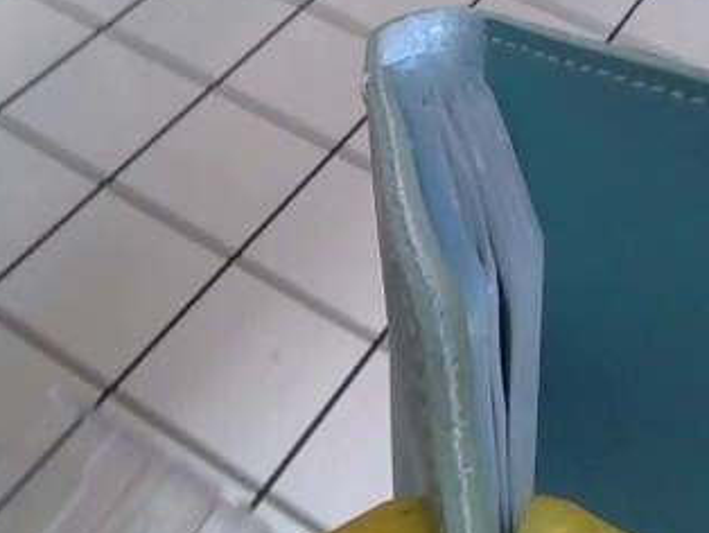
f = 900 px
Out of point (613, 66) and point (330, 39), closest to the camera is point (613, 66).
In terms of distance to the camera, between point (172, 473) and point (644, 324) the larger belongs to point (172, 473).
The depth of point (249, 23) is 64 cm.
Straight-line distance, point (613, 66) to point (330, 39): 54 cm.
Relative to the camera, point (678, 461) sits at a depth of 13 cm.
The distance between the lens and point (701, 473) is 12 cm.
